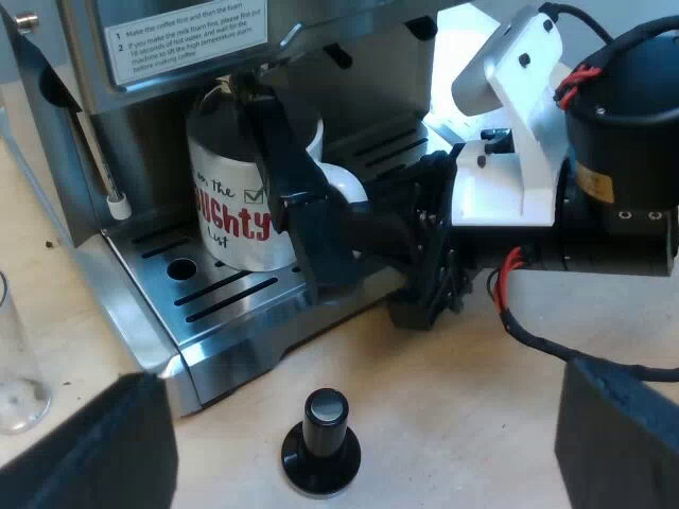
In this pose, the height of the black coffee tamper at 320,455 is 0.07 meters.
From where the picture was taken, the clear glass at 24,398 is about 0.39 meters away.
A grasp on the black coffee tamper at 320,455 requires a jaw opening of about 0.05 meters.
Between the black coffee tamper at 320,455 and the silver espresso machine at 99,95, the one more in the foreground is the silver espresso machine.
